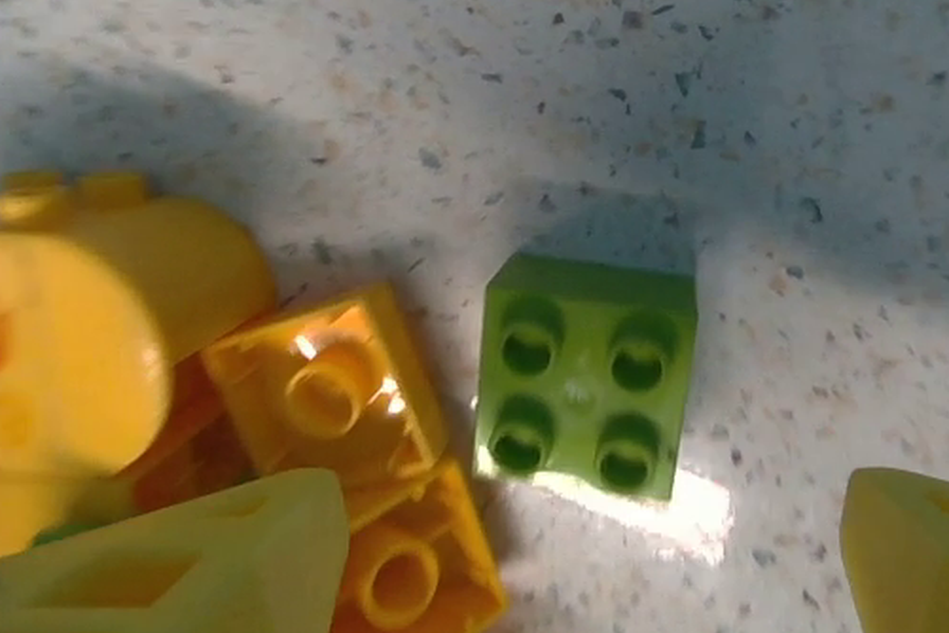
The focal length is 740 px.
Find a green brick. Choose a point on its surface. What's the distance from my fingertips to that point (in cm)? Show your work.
Where the fingertips would meet: pixel (591, 504), depth ≈ 9.3 cm
Green brick: pixel (588, 343), depth ≈ 11.0 cm
Ahead = object depth - fingertip depth = 11.0 - 9.3 = 1.7 cm
Right of the fingertips ≈ 0.0 cm
Down from the fingertips ≈ -1.8 cm
Total distance = √(ahead² + right² + down²) = √(1.7² + 0.0² + (-1.8)²) = 2.5 cm
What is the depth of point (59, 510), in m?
0.113
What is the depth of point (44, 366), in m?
0.107
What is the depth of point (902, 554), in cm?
7.7
